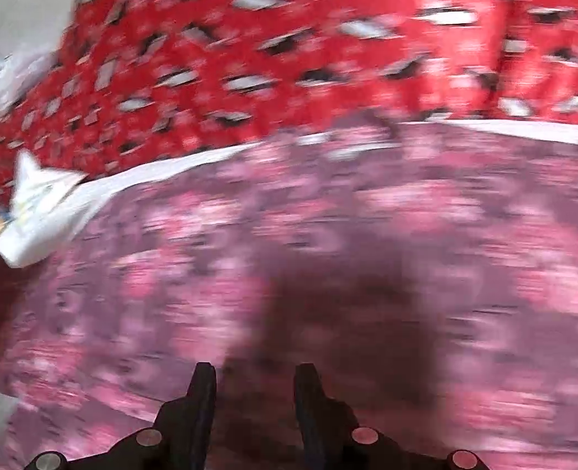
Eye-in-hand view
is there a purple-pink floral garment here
yes

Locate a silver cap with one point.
No silver cap in view, so I can't say.

